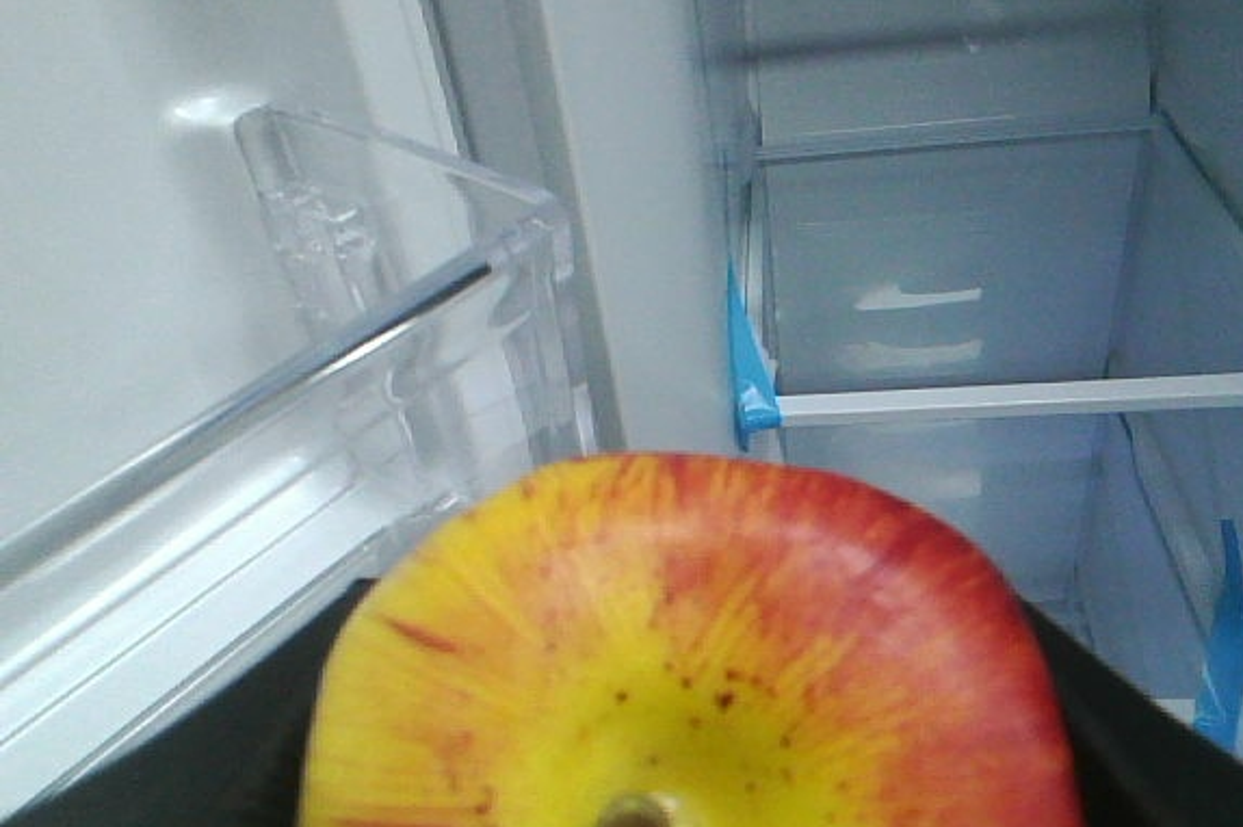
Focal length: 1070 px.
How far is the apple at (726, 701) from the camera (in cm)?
8.4
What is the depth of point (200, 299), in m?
0.270
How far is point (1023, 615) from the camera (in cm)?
9.1
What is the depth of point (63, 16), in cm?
22.4
